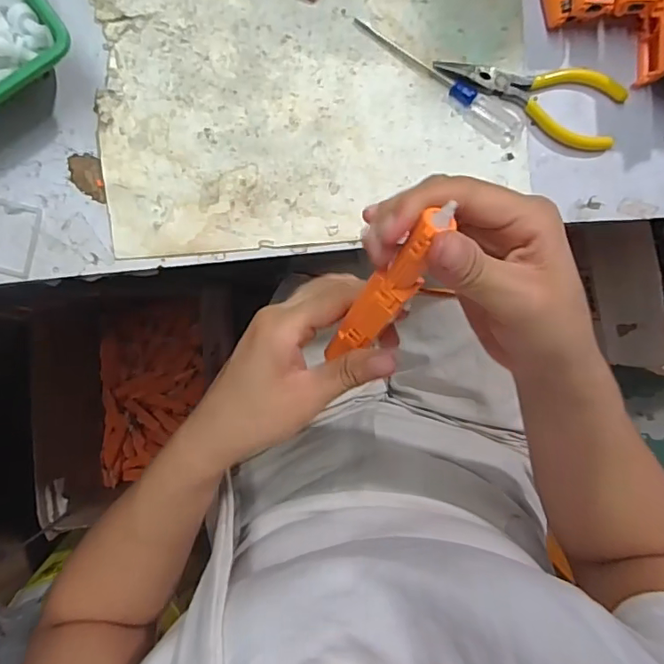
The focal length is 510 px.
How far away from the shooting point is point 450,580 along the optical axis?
0.817ft

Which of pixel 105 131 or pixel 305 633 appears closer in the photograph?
pixel 305 633

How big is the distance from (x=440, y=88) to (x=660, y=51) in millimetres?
139

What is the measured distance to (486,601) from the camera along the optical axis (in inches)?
9.33

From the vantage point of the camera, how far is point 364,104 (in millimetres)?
334

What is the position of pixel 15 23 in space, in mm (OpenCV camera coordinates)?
(-165, -161, 267)

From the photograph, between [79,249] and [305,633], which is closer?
[305,633]

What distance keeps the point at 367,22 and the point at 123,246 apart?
8.33 inches

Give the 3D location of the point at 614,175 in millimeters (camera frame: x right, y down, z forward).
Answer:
(194, -107, 351)

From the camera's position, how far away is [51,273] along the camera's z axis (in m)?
0.322

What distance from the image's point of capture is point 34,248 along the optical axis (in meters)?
0.320

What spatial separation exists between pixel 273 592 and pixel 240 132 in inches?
10.61

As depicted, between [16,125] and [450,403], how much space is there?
1.224ft

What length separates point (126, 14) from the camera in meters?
0.313

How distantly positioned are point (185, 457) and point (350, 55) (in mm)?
269

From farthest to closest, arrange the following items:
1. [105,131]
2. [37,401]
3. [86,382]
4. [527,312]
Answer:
[86,382], [37,401], [105,131], [527,312]

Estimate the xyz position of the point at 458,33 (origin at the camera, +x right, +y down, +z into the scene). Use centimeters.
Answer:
(8.2, -19.4, 33.3)

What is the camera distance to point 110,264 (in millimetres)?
325

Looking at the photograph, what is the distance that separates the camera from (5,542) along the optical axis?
95.4cm

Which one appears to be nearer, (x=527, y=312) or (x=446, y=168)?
(x=527, y=312)

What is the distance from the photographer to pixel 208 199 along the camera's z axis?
32.9 centimetres

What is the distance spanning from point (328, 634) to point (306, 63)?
32.6 centimetres

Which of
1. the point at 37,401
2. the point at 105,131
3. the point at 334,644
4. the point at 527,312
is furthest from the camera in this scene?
the point at 37,401
